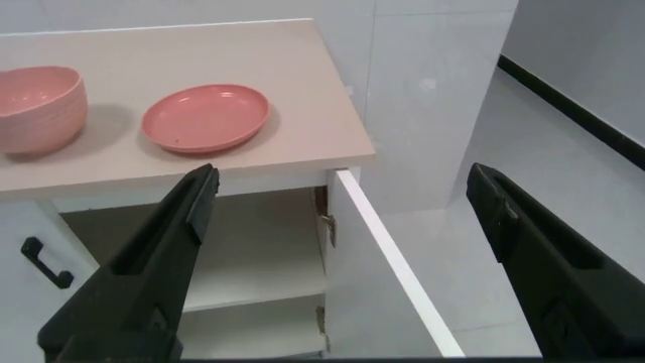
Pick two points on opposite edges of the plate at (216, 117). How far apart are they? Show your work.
Actual size ~ 16.7 cm
Endpoints: (141, 127), (269, 111)
Size in the image = sqrt((269 - 141)**2 + (127 - 111)**2) = 129 px
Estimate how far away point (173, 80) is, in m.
0.572
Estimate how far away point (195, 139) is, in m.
0.437
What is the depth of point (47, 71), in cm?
45.5
